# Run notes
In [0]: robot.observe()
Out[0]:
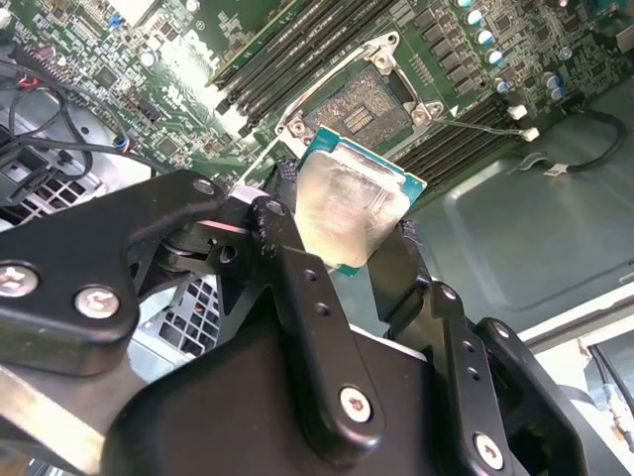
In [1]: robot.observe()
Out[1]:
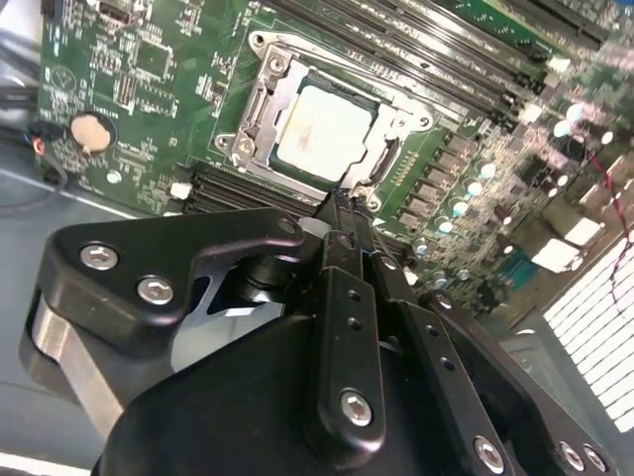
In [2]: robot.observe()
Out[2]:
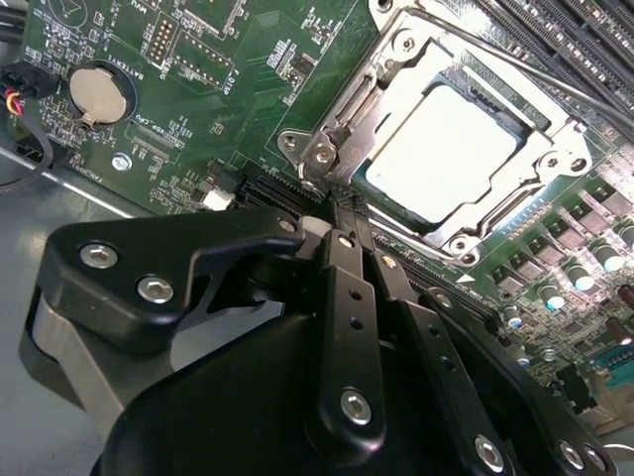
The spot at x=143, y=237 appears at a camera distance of 80 millimeters.
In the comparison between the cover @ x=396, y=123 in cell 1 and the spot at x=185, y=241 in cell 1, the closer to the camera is the spot at x=185, y=241 in cell 1.
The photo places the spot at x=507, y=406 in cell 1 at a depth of 92 millimeters.
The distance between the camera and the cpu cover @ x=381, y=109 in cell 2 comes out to 133 millimeters.
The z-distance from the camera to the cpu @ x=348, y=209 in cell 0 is 145 millimeters.
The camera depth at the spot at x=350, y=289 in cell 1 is 94 millimeters.
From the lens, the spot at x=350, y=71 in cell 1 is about 194 millimeters away.
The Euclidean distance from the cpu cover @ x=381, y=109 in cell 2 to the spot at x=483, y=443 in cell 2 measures 103 millimeters.
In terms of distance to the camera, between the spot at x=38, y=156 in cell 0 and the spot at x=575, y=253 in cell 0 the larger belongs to the spot at x=38, y=156 in cell 0.
